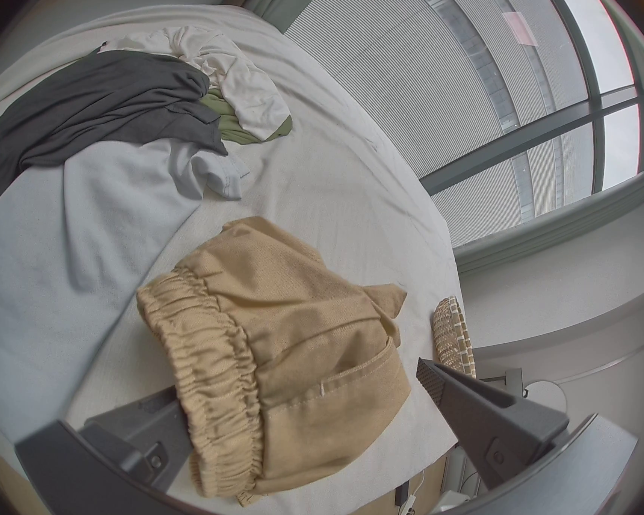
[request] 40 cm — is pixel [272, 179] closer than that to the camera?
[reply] Yes.
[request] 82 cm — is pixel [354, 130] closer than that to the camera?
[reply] Yes.
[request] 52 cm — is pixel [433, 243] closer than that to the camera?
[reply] No.
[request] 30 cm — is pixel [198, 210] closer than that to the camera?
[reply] Yes.
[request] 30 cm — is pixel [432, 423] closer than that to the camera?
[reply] No.
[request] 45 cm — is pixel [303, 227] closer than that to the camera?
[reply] Yes.
